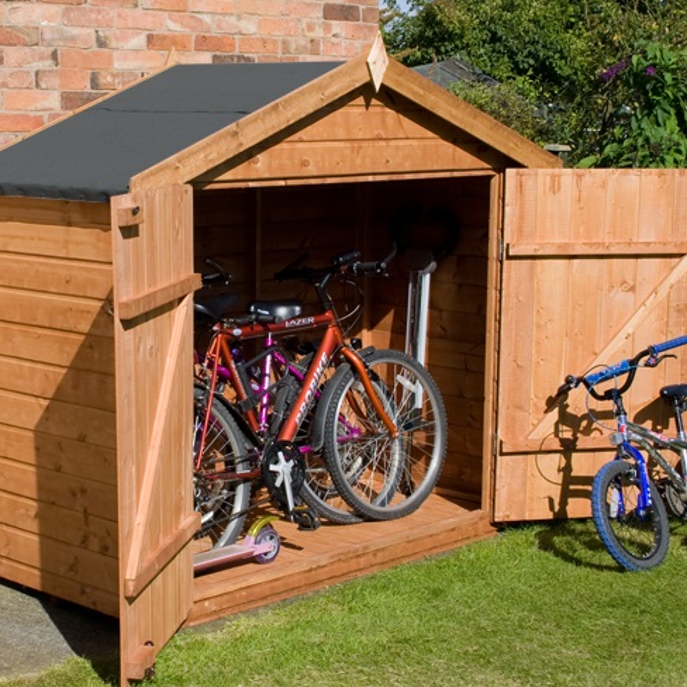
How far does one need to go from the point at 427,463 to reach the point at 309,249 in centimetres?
140

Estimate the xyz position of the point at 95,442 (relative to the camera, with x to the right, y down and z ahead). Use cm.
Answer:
(-103, 41, 610)

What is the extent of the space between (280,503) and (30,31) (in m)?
2.54

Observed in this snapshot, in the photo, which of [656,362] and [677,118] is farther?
[677,118]

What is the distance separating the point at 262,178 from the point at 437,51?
2042 centimetres

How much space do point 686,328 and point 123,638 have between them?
3.69 metres

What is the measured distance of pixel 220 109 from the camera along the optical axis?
6.34m

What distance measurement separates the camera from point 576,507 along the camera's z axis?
25.7ft

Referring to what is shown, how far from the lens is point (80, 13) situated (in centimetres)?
712

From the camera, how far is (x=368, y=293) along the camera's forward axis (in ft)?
28.9

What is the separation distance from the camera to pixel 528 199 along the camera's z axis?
24.5 feet

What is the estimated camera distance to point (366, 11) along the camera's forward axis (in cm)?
833

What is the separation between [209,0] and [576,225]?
7.34ft

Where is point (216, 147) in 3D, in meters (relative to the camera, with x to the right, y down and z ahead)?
(-0.51, -0.79, 5.96)

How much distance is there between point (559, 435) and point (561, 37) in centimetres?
1843

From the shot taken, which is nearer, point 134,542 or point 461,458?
point 134,542

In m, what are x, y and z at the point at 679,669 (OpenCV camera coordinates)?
(1.37, 1.33, 6.01)

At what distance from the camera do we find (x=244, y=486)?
7166 millimetres

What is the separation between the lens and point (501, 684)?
5824 mm

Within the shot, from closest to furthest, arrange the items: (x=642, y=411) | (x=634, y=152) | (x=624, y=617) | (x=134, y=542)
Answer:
1. (x=134, y=542)
2. (x=624, y=617)
3. (x=642, y=411)
4. (x=634, y=152)

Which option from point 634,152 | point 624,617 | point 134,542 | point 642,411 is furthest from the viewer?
point 634,152

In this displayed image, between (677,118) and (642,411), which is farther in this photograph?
(677,118)

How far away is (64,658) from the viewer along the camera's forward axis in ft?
19.7
